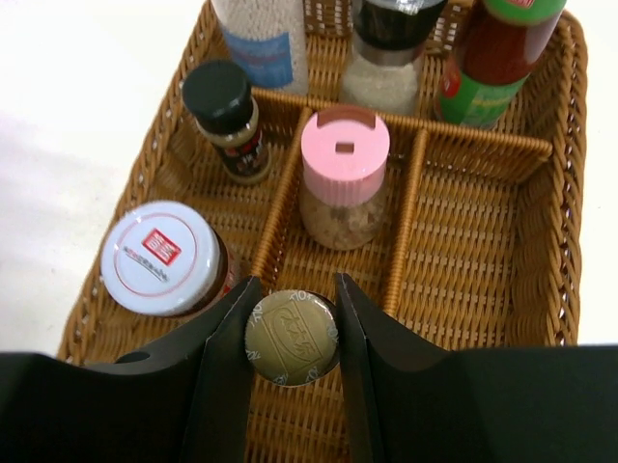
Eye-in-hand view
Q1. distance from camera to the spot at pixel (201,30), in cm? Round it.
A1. ~30 cm.

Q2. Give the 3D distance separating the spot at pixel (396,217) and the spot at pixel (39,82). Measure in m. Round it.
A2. ~0.37 m.

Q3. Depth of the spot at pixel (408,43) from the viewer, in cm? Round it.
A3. ~23 cm.

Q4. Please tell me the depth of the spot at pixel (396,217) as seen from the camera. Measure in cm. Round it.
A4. ~28 cm.

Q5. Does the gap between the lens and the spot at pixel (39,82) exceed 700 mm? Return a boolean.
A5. False

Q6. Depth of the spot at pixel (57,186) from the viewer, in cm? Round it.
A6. ~33 cm.

